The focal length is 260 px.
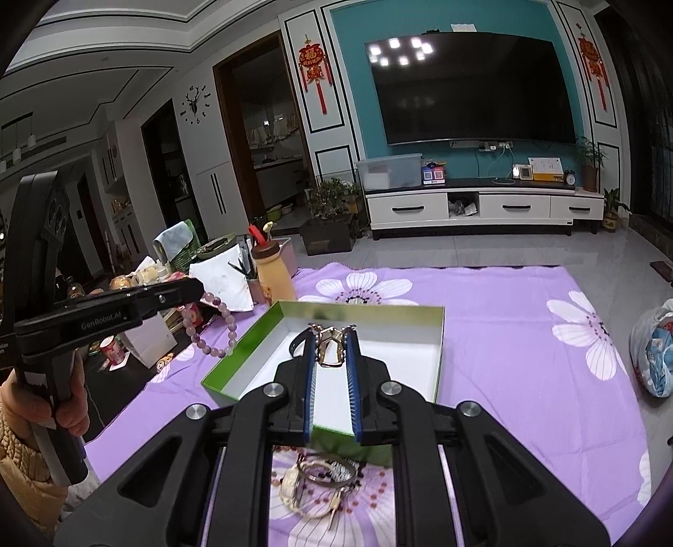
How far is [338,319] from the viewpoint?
407 millimetres

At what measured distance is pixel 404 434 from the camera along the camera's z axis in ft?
0.19

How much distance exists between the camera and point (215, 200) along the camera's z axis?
2.76m

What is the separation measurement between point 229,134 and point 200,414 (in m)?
2.91

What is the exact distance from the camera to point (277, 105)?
3.50 m

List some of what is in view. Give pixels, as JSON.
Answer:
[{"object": "metal-band watch", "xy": [319, 475]}]

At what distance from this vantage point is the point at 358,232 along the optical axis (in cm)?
208.3

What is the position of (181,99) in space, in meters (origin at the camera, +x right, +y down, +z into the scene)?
(-1.831, -2.111, 2.197)

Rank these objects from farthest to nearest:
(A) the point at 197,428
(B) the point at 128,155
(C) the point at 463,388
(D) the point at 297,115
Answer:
(B) the point at 128,155, (D) the point at 297,115, (C) the point at 463,388, (A) the point at 197,428

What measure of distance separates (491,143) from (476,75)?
1.868ft

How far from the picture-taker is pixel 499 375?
0.28 m

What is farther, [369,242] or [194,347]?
[369,242]

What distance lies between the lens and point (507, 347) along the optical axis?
310 millimetres

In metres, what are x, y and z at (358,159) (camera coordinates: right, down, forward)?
(0.213, -0.961, 2.024)

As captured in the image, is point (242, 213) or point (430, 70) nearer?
point (430, 70)

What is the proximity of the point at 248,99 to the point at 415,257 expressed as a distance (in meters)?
3.69

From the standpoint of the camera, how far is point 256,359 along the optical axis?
38.3 cm

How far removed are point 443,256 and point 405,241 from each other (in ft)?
1.28
